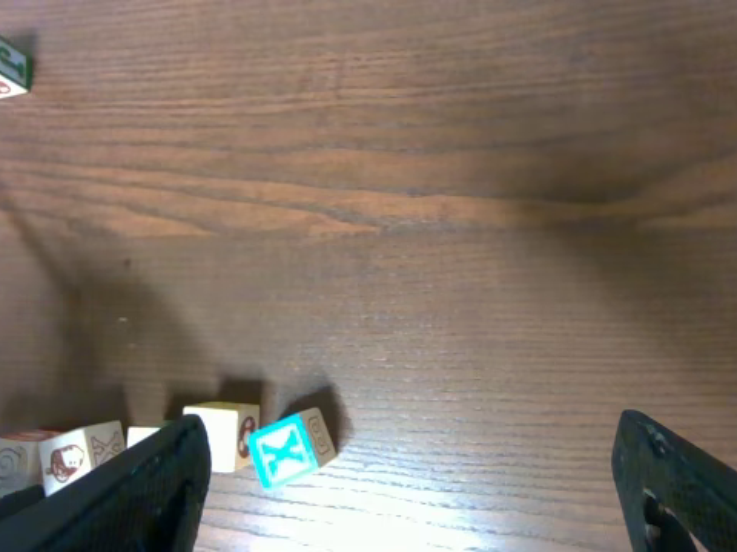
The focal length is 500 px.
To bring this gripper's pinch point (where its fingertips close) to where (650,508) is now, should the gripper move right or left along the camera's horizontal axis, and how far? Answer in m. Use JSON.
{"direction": "right", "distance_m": 0.041}

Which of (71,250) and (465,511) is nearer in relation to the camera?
(465,511)

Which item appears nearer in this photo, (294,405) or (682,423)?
(682,423)

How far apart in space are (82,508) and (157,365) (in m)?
0.26

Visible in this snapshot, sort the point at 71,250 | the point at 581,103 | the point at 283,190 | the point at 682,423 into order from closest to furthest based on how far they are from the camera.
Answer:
the point at 682,423 → the point at 581,103 → the point at 283,190 → the point at 71,250

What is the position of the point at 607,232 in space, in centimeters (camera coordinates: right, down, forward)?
(12.7, -2.3, 25.6)

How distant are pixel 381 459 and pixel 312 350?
70mm

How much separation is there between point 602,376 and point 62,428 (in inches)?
12.36

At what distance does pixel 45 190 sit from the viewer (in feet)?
1.12

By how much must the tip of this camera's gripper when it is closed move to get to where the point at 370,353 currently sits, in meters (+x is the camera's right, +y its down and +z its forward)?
(-0.005, 0.008, 0.181)

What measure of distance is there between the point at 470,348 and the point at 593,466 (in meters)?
0.08

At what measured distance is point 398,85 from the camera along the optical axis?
297mm

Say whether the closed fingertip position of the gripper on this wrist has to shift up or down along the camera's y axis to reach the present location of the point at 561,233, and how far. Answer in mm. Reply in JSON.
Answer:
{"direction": "up", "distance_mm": 57}

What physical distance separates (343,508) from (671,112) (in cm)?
27.7

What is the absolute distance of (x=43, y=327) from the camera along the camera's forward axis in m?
0.33

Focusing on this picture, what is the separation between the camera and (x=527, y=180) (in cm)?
27.0

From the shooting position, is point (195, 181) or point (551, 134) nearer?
point (551, 134)

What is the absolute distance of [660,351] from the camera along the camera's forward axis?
9.48 inches

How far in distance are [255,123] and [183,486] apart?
26.4 centimetres

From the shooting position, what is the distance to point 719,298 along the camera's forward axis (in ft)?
0.78

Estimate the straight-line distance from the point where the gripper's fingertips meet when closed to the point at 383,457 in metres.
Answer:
0.18

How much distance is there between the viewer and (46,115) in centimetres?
35.2

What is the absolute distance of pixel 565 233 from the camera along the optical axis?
261 mm

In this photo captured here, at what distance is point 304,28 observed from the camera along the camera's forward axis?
31.7 cm

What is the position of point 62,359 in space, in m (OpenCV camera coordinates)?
(-0.189, 0.052, 0.320)

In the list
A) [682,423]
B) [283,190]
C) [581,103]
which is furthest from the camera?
[283,190]

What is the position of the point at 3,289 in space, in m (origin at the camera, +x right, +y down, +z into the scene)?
(-0.236, 0.008, 0.338)
